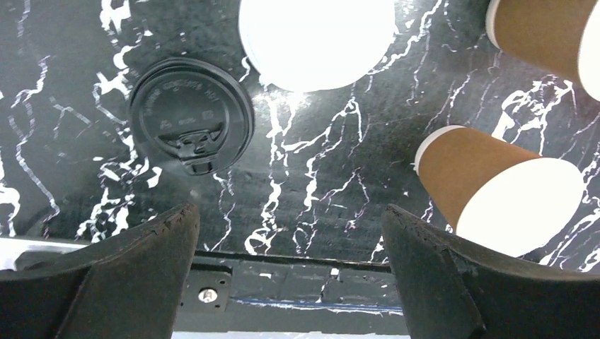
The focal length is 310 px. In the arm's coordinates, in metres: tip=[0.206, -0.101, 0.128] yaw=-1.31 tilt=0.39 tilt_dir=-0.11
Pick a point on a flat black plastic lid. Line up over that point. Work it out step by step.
Flat black plastic lid: pixel (191, 116)
Spot straight below the gripper: (270, 125)
Offset right in the image: about -0.057 m
Offset up in the image: about 0.017 m
Image right, in the arm's axes = (cos(yaw), sin(yaw)) = (cos(-1.31), sin(-1.31)) = (0.258, -0.966)
Image up, in the arm's axes = (-sin(yaw), cos(yaw)) = (0.966, 0.258)
Move = offset right * image right + offset up * image up = -0.057 * (0.258, -0.966) + 0.017 * (0.966, 0.258) = (0.002, 0.059) m
New position = tip + move = (0.206, -0.101) + (0.002, 0.059) = (0.208, -0.042) m
Distance to move = sqrt(0.002^2 + 0.059^2) = 0.059 m
Lined up already (within 0.02 m)? 0.059 >= 0.02, so no
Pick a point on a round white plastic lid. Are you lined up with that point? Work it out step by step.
Round white plastic lid: pixel (316, 35)
Spot straight below the gripper: (270, 125)
Offset right in the image: about 0.032 m
Offset up in the image: about 0.069 m
Image right, in the arm's axes = (cos(yaw), sin(yaw)) = (cos(-1.31), sin(-1.31)) = (0.258, -0.966)
Image up, in the arm's axes = (-sin(yaw), cos(yaw)) = (0.966, 0.258)
Move = offset right * image right + offset up * image up = 0.032 * (0.258, -0.966) + 0.069 * (0.966, 0.258) = (0.075, -0.013) m
New position = tip + move = (0.206, -0.101) + (0.075, -0.013) = (0.281, -0.114) m
Distance to move = sqrt(0.075^2 + (-0.013)^2) = 0.076 m
Lined up (within 0.02 m)? 0.076 >= 0.02, so no
